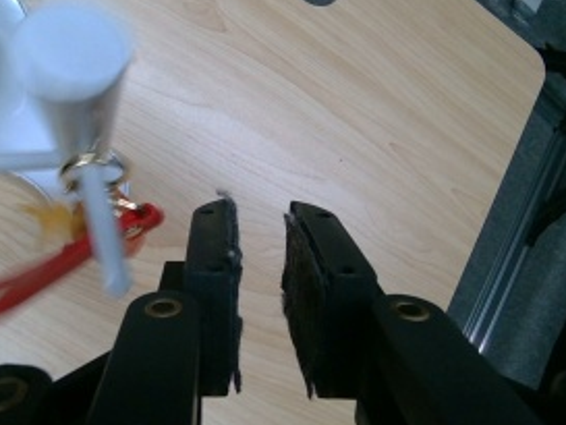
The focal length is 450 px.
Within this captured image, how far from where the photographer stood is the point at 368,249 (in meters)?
0.401

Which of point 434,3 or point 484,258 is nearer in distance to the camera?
point 434,3

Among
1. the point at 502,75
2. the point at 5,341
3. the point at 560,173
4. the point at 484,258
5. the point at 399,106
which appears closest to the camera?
the point at 5,341

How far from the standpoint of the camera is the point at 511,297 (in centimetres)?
134.4

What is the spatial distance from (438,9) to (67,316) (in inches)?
16.43

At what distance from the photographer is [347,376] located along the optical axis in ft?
0.272

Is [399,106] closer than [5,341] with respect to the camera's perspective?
No

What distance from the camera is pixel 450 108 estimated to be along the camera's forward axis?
0.443 metres

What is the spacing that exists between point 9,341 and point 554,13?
66.68 inches

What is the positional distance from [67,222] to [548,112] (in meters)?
1.458

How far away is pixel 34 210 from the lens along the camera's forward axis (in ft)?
0.975

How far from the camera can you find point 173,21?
344 mm

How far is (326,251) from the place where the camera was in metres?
0.087

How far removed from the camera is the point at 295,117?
380 mm

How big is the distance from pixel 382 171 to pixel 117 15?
0.252 metres

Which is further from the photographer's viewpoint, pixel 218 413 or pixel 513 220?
pixel 513 220

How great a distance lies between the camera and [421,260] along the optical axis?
42.2 cm

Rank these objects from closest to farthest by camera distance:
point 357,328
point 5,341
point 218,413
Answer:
1. point 357,328
2. point 5,341
3. point 218,413

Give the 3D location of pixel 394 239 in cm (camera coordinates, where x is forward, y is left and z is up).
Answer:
(41.2, -9.6, -2.4)

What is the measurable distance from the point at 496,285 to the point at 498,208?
21.3 cm

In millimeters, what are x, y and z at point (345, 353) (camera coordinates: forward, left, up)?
(81, -11, -25)

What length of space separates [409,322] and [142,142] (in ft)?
0.970

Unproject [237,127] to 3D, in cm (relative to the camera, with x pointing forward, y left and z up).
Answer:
(36.0, 3.7, 6.8)
